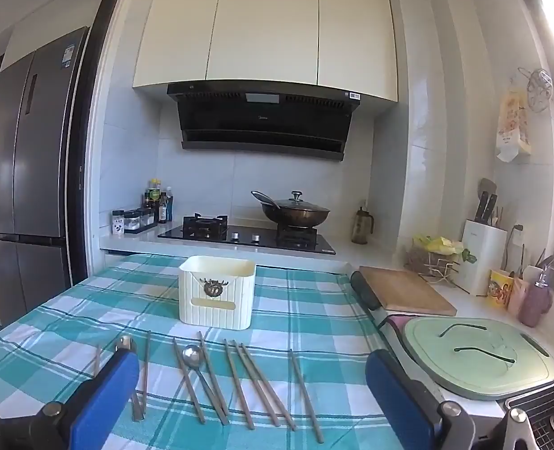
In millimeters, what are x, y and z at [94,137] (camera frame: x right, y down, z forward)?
(-716, -387, 900)

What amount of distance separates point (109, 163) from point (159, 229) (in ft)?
1.363

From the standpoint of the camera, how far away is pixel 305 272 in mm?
994

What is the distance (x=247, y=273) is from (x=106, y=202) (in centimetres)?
81.5

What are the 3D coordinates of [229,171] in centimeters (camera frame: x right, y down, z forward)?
(-26.4, -31.3, 155.3)

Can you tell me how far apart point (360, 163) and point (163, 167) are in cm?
116.2

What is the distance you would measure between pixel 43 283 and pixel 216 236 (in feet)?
3.076

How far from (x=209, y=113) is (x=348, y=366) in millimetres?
1300

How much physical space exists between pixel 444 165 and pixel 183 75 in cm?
123.3

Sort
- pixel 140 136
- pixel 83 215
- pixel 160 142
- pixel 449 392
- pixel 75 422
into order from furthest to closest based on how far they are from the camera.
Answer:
pixel 160 142 → pixel 140 136 → pixel 83 215 → pixel 449 392 → pixel 75 422

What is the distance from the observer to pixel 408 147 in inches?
40.78

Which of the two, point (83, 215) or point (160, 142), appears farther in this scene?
point (160, 142)

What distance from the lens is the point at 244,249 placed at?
104.8 cm

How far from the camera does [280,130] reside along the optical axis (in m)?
1.376

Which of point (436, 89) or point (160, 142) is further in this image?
point (160, 142)

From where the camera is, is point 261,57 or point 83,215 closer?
point 83,215

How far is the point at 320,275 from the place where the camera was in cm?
97.7

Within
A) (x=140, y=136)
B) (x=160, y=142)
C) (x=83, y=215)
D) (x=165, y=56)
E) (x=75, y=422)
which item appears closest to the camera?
(x=75, y=422)

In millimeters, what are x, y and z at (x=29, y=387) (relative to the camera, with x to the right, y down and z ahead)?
(-391, 239, 241)

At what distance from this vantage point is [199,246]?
3.329ft

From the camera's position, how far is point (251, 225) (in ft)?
5.219

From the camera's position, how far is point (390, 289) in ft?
2.237

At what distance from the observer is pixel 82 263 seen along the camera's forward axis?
956 mm
